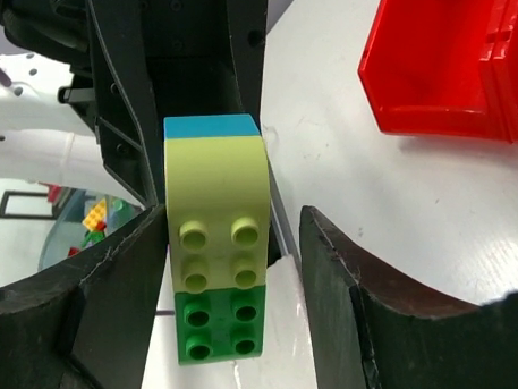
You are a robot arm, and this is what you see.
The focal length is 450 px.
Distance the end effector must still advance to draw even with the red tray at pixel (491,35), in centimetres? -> about 16.8 centimetres
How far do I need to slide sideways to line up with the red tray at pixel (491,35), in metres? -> 0.164 metres to the right
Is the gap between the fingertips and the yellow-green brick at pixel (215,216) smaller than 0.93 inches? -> yes
